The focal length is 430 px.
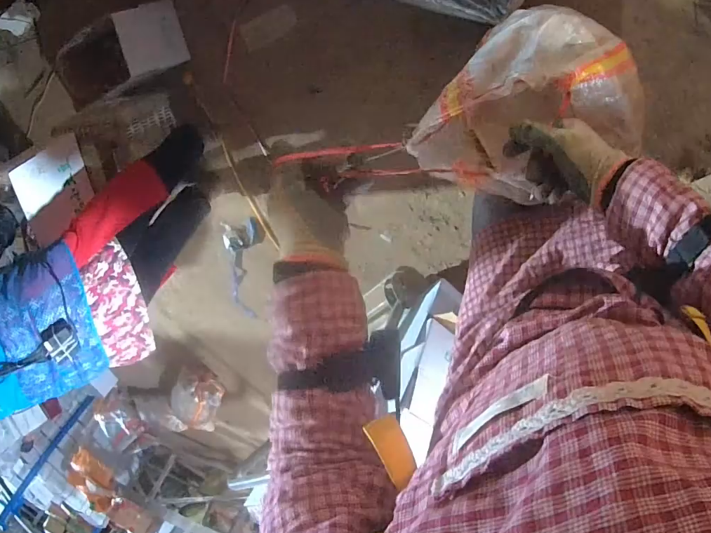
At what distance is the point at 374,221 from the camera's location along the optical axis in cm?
133.3

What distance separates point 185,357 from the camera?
228.4 centimetres

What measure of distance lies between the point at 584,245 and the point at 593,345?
0.348 m

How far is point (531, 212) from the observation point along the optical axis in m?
0.618

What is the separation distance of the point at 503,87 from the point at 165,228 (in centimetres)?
117.2

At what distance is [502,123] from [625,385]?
0.424m

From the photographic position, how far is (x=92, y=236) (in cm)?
95.8

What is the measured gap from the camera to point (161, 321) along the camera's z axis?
7.164 feet

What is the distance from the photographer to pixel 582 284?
353mm

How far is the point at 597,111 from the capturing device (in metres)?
0.449

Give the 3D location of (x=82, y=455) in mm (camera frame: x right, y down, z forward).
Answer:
(-2063, 1394, 2511)

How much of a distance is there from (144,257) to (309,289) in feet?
3.374

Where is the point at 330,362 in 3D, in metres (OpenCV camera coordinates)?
(-0.023, 0.087, 0.383)

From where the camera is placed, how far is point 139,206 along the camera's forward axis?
3.595ft

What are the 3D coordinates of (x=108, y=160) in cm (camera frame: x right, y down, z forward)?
(-80.7, -34.2, 120.3)

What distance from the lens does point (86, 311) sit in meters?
0.874

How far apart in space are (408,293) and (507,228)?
58.4 cm

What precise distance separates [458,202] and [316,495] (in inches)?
40.36
